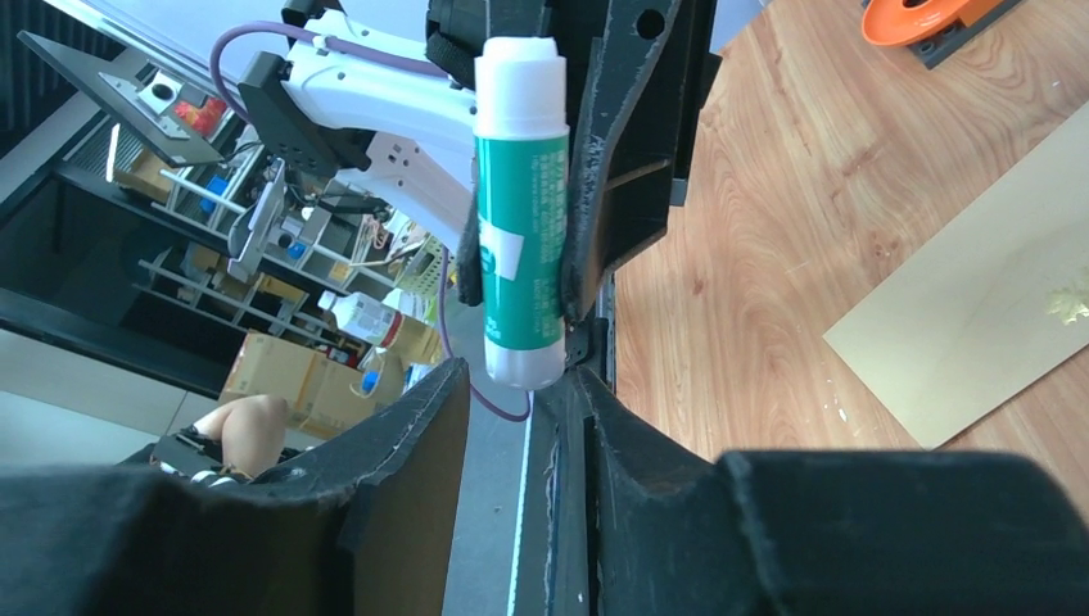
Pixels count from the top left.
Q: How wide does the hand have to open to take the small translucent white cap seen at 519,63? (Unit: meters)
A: 0.017 m.
